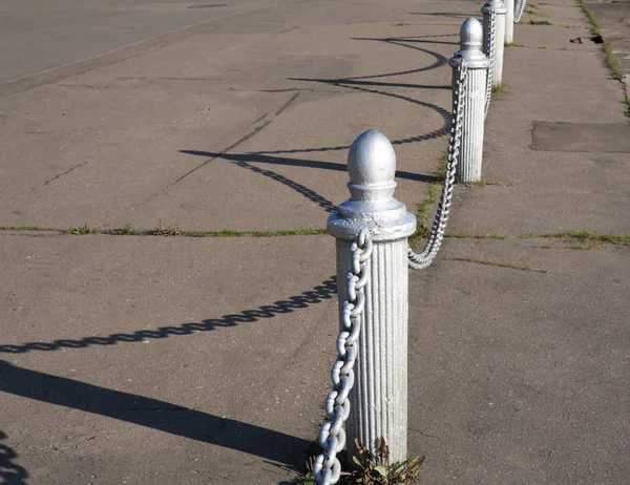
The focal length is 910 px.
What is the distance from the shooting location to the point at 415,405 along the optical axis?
4113 mm

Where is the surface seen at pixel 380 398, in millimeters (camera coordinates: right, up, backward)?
(246, -585, -3430)

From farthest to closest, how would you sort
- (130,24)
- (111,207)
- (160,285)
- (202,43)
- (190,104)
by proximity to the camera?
(130,24)
(202,43)
(190,104)
(111,207)
(160,285)

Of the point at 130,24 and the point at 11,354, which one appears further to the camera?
the point at 130,24

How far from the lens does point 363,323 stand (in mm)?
3354

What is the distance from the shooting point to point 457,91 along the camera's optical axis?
6551 mm

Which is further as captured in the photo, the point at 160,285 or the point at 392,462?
the point at 160,285

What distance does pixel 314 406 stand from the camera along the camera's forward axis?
412cm

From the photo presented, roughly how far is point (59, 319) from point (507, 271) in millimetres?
2724

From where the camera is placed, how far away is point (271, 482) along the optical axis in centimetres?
356

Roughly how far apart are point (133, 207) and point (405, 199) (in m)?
2.11

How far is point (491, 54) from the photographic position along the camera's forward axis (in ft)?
35.2

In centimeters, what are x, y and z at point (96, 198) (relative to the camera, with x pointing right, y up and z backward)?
(-176, 35, -736)

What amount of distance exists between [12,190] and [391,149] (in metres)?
5.21

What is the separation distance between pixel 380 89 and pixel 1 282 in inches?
273

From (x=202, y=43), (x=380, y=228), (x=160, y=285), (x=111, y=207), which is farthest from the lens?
(x=202, y=43)

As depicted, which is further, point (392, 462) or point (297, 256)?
point (297, 256)

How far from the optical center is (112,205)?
718 centimetres

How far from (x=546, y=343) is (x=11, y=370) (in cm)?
272

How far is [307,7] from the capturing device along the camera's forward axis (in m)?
22.5

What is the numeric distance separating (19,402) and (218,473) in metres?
1.16

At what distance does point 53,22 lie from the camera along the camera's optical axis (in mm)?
19906

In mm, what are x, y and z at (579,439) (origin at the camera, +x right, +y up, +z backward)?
(1110, -828, -3846)
